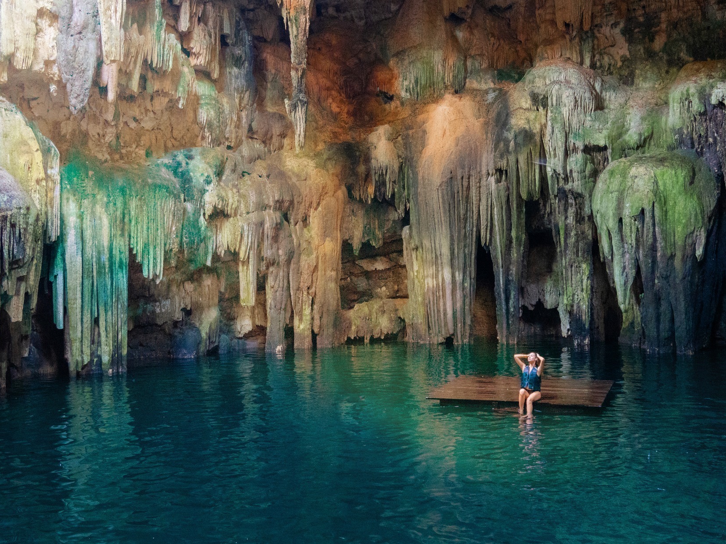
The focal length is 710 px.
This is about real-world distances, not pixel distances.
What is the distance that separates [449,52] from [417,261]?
6.83m

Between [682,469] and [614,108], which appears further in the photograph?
[614,108]

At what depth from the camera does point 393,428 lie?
9452 mm

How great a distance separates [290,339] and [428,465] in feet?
48.5

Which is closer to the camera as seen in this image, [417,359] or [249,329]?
[417,359]

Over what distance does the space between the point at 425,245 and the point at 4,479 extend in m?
15.1

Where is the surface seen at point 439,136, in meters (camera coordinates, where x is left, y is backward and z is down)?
(-2.24, -20.98, -3.98)

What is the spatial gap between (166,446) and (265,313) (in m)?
12.8

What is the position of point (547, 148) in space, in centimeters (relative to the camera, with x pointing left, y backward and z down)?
(-489, -1891, -326)

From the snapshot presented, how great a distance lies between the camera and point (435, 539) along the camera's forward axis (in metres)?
5.53

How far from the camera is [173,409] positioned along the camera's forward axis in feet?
36.6

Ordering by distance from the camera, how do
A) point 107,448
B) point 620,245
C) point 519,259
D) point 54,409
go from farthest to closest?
1. point 519,259
2. point 620,245
3. point 54,409
4. point 107,448

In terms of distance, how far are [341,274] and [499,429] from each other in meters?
15.2

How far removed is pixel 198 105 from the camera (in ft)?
63.2

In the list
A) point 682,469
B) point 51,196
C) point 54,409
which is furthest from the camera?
point 51,196

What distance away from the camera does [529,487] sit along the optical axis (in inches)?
265

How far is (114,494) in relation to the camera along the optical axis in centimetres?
684

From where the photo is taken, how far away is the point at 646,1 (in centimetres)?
2007

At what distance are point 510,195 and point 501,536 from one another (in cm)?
1514

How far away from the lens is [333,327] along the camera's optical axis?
2197 centimetres

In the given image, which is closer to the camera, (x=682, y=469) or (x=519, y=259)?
(x=682, y=469)

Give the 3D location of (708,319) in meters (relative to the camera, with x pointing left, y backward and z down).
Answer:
(-8.16, -16.83, 1.12)

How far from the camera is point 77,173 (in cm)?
1526
